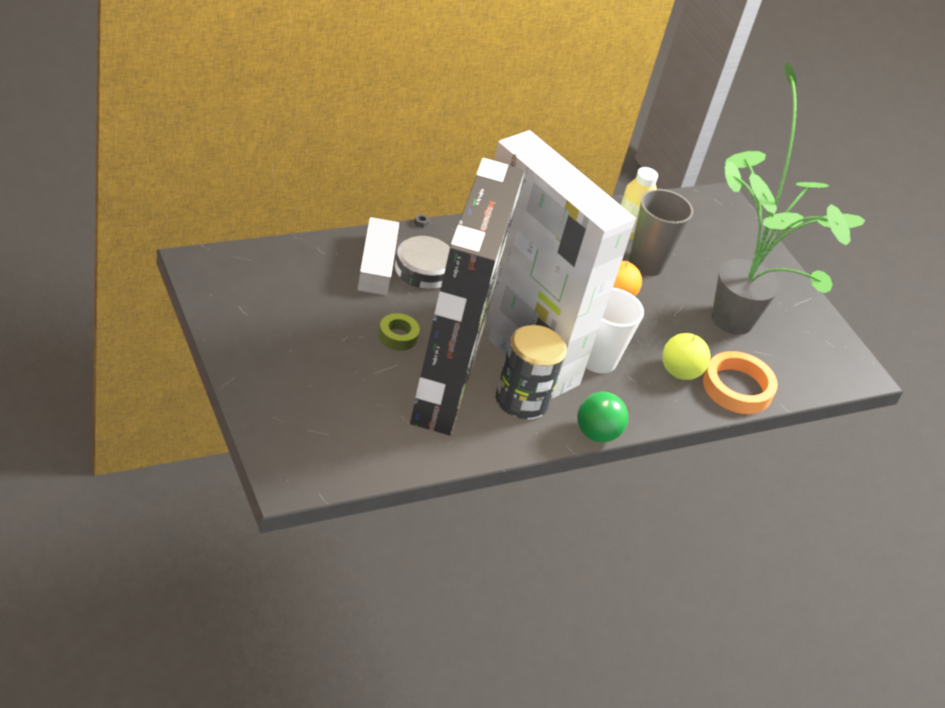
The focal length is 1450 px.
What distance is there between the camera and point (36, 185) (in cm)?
337.0

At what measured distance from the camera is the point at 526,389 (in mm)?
1877

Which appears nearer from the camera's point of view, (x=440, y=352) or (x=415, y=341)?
(x=440, y=352)

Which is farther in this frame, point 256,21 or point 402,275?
point 256,21

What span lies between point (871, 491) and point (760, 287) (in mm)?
1224

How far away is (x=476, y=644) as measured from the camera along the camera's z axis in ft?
8.754

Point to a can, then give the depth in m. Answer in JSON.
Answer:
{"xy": [422, 261], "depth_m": 2.061}

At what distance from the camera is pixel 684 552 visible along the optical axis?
9.597 feet

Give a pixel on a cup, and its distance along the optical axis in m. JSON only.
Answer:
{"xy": [658, 230], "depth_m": 2.120}

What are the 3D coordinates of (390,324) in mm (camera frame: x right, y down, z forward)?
(-113, -41, 1987)

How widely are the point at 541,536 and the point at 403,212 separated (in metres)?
0.725

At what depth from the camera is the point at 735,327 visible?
211.7 centimetres

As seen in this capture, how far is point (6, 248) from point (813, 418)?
192.3 cm

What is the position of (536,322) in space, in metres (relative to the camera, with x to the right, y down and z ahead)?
(0.085, -0.041, 1.924)

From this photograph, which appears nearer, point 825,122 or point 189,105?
point 189,105

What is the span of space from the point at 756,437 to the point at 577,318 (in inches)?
57.32

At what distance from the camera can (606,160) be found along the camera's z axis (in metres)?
2.729

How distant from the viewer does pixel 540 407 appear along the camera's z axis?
1907 millimetres

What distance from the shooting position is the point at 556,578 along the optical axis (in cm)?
281.5
